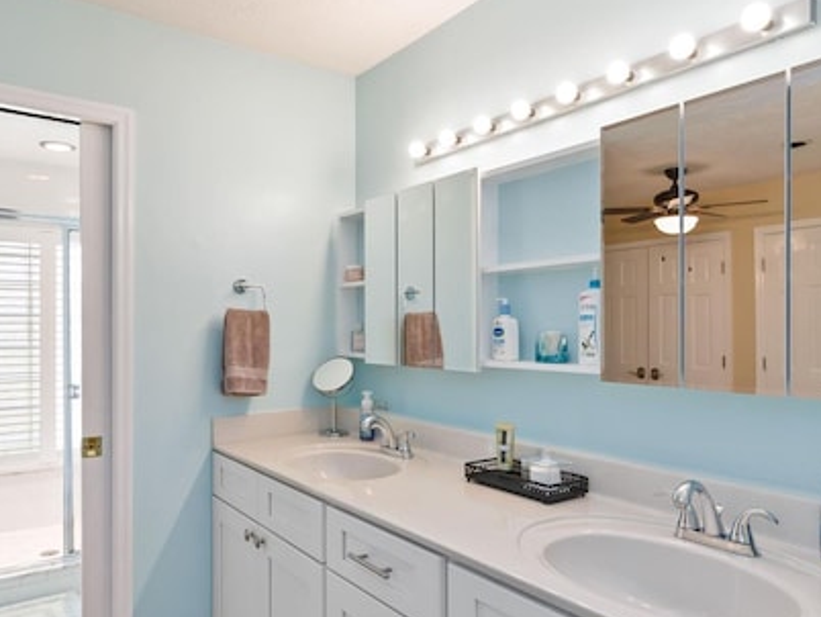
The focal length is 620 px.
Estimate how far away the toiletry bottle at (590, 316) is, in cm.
157.9
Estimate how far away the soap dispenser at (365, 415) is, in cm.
233.0
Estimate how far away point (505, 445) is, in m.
1.745
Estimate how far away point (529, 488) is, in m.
1.587
